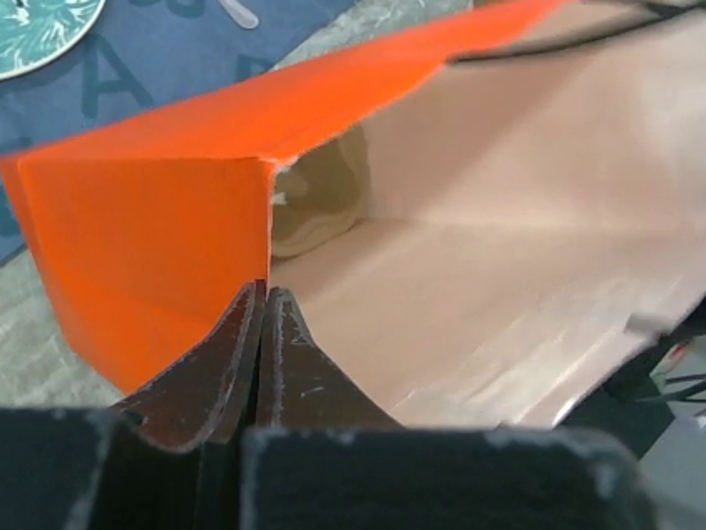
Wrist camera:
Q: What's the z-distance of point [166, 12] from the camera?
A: 449 millimeters
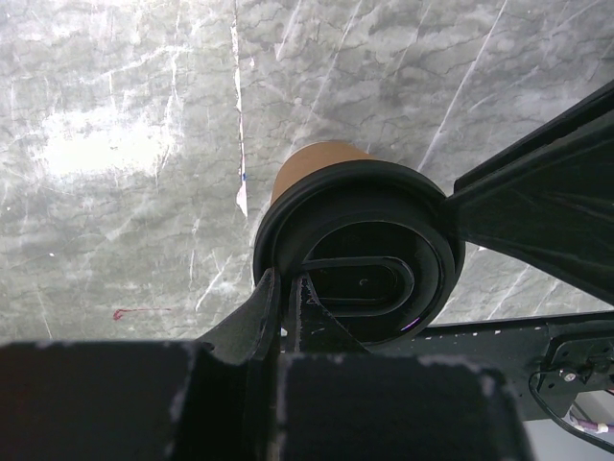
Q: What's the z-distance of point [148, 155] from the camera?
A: 217 millimeters
